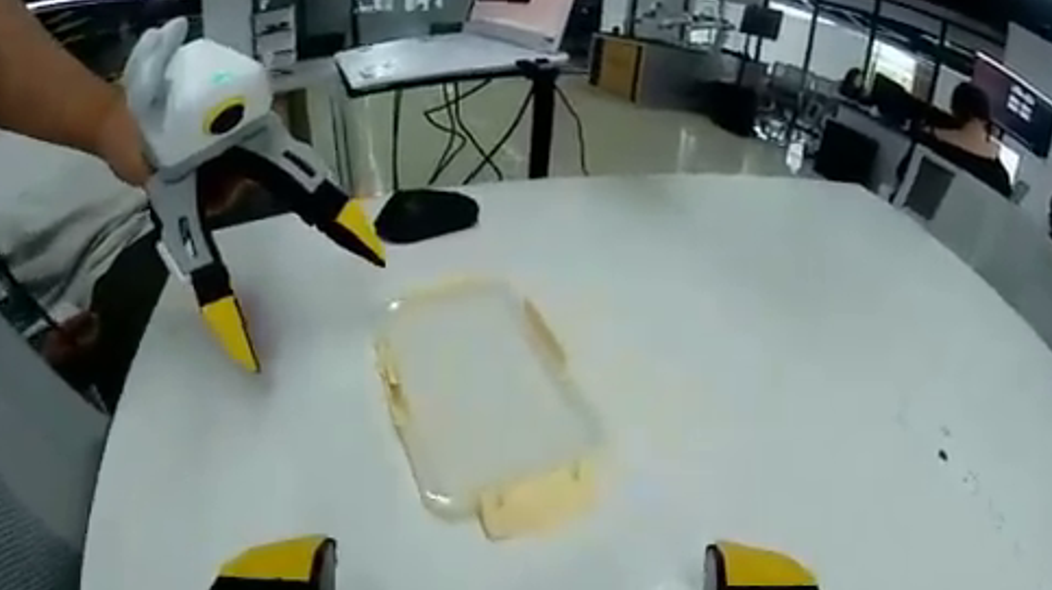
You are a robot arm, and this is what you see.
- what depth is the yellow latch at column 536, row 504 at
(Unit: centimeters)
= 21.9
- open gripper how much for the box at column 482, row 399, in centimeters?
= 11.3
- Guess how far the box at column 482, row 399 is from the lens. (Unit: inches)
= 10.8
